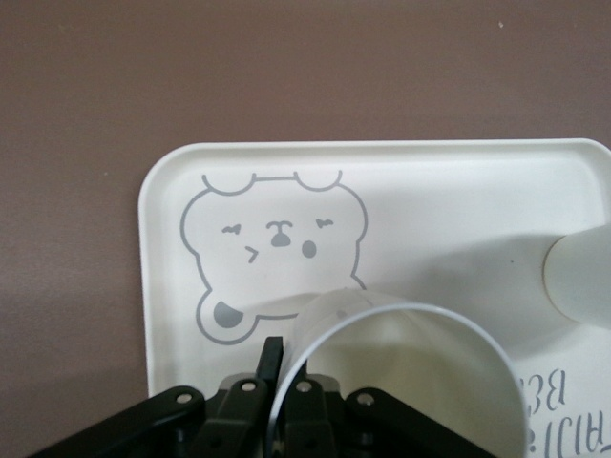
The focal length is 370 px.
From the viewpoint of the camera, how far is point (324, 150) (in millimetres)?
208

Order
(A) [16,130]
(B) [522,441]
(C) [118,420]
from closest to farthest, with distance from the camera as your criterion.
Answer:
(C) [118,420] → (B) [522,441] → (A) [16,130]

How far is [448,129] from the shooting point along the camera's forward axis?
0.236 meters

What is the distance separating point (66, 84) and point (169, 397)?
171 millimetres

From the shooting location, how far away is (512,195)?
236 mm

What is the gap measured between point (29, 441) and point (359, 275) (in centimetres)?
17.7

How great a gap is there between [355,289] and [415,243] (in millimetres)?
46

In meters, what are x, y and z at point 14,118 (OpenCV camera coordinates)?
(-0.146, -0.057, 0.183)

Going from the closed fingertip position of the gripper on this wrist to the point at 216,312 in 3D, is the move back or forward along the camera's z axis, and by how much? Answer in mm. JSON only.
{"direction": "forward", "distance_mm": 25}

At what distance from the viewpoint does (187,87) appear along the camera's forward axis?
203mm

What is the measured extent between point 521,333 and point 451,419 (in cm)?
9.2

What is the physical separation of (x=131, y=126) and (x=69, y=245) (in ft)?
0.225

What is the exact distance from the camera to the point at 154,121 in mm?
197

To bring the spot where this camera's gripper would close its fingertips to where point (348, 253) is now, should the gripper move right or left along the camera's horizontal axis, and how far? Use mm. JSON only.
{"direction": "right", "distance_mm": 33}

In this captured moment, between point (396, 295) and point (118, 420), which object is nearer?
point (118, 420)

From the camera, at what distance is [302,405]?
0.357 ft

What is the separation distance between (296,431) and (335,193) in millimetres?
140

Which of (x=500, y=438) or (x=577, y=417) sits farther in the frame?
(x=577, y=417)

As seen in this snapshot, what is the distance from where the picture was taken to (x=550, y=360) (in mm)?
228

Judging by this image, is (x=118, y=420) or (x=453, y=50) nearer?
(x=118, y=420)

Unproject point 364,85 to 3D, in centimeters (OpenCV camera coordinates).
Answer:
(3.4, -9.1, 22.7)

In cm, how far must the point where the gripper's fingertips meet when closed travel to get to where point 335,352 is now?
4.1

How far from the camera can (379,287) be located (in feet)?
0.691

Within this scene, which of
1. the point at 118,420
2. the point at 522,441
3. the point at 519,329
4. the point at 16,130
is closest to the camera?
the point at 118,420

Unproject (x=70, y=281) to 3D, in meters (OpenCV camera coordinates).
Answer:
(-0.117, 0.023, 0.180)

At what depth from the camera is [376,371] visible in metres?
0.199

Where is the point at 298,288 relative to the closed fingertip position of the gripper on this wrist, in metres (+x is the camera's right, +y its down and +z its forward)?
(0.005, -0.032, 0.036)
